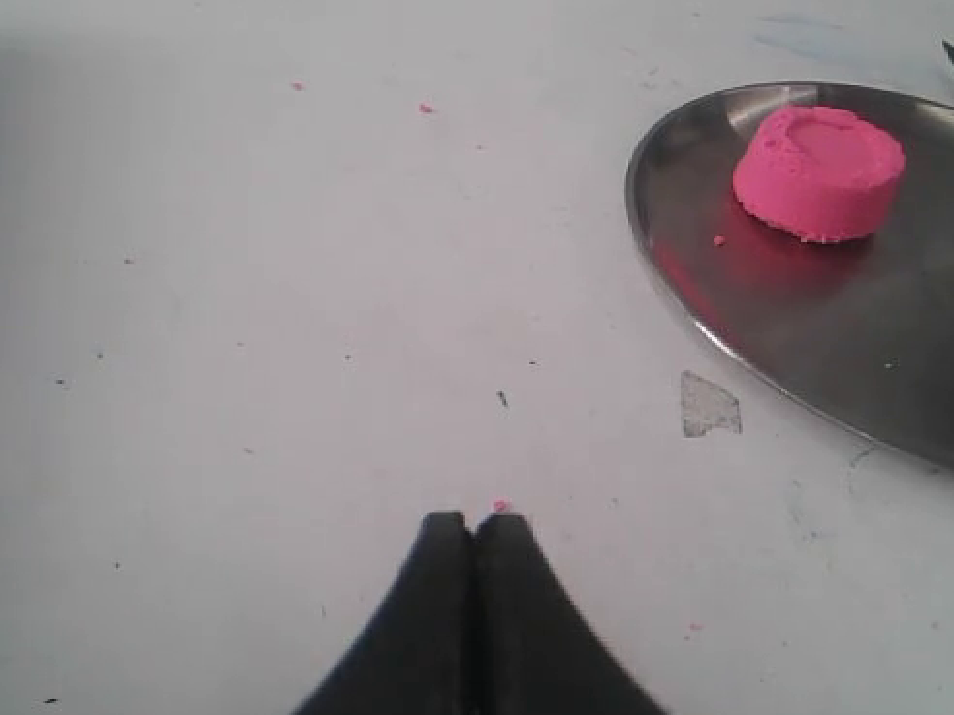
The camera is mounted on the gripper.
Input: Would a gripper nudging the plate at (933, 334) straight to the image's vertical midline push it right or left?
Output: left
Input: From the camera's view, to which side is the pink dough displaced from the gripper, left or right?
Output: right
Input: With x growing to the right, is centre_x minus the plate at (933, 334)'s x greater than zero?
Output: no
